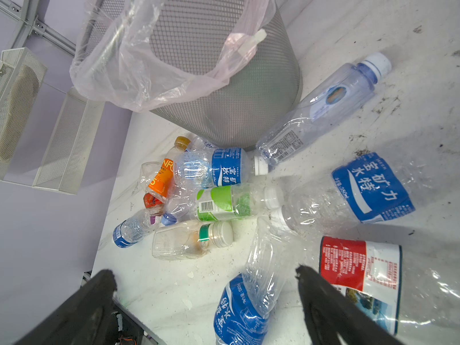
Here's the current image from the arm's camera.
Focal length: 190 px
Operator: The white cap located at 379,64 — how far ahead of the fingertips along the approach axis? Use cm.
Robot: 19.8 centimetres
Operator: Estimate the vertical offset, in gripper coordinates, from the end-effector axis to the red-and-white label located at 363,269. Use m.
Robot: 0.084 metres down
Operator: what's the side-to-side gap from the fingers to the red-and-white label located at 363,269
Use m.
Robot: 0.160 metres to the right
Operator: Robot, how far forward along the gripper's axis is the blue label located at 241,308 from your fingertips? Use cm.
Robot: 8.2 centimetres
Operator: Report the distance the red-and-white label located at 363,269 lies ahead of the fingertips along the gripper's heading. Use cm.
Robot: 6.5 centimetres
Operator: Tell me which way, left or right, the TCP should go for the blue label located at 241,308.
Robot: right
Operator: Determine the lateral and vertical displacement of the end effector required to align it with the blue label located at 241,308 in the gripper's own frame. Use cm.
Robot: 5.0 centimetres to the right, 17.4 centimetres down
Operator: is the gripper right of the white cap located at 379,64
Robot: no
